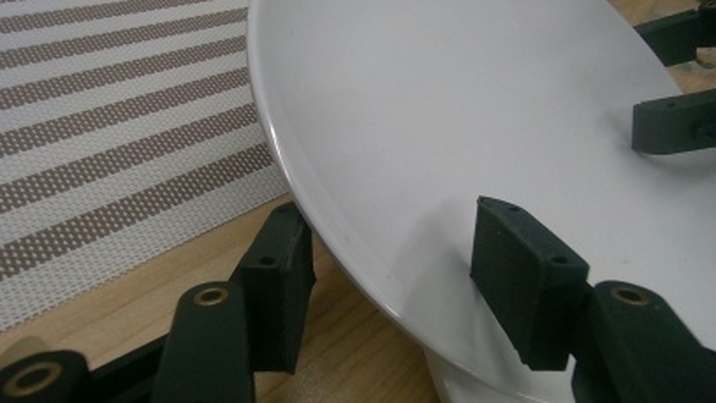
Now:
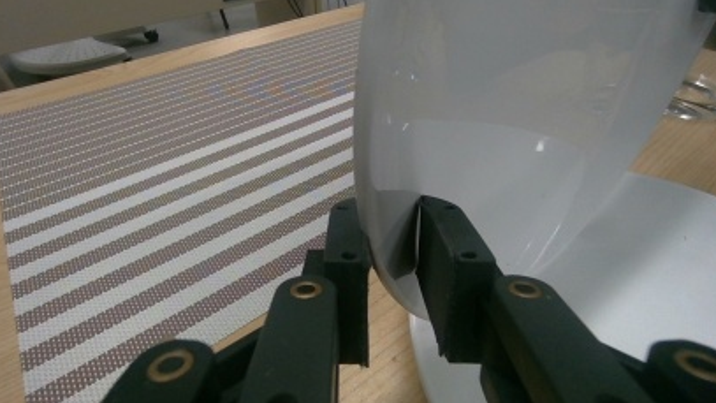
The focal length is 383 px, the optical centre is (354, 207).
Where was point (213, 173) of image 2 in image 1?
[122, 29]
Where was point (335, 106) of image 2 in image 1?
out of view
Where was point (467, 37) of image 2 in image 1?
out of view
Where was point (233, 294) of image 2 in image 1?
[147, 206]
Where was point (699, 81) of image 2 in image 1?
hidden
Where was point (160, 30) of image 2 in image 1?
out of view
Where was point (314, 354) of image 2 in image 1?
on the gripper
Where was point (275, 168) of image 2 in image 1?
[216, 38]
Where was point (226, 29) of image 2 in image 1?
out of view
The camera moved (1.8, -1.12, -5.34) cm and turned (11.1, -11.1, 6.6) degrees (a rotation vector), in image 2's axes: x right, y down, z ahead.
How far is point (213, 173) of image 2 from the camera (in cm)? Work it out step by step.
In image 1: (122, 29)
Lens distortion: small
Without the rotation = (122, 29) rotated by (-11.1, 11.1, -6.6) degrees = (212, 144)
Shift in y = 144 - 173 = -29 px
Pixels from centre = 144 - 207 = -63 px
Depth = (focal length · move down - pixels from centre · move ahead) / shift = (383 · (-1.12) - (-63) · (-5.34)) / (-29) = (-428.96 - 336.42) / (-29) = -765.38 / (-29) = 26.4 cm
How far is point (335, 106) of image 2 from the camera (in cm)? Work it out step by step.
In image 1: out of view, so can't triangulate
Depth ≈ 31.8 cm
